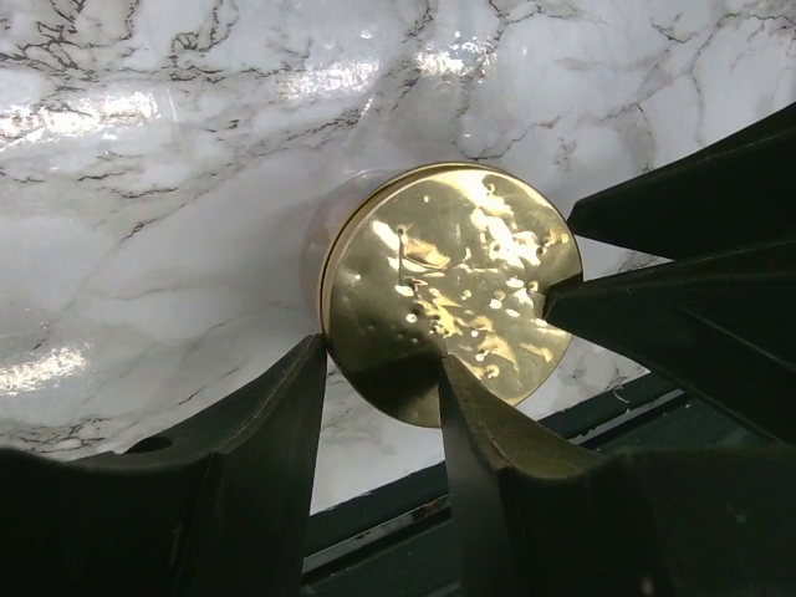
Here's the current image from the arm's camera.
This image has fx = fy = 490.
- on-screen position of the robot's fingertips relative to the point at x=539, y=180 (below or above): Below.
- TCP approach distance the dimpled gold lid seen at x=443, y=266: 0.9 inches.
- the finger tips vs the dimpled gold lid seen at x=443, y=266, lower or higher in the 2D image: Lower.
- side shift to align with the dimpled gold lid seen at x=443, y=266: 0.8 inches right.
